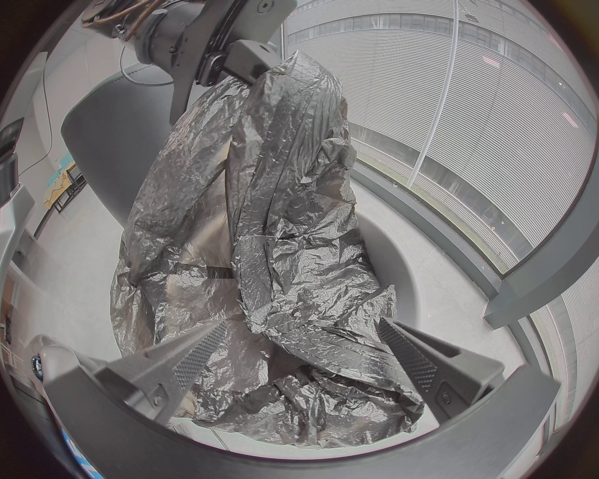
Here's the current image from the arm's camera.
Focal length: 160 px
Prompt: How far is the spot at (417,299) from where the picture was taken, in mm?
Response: about 129 mm

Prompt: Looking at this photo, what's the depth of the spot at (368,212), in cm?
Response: about 47.3 cm

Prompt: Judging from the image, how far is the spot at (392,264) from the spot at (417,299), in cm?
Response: about 4.9 cm

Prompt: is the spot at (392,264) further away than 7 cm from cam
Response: yes

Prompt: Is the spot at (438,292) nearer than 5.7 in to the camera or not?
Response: no

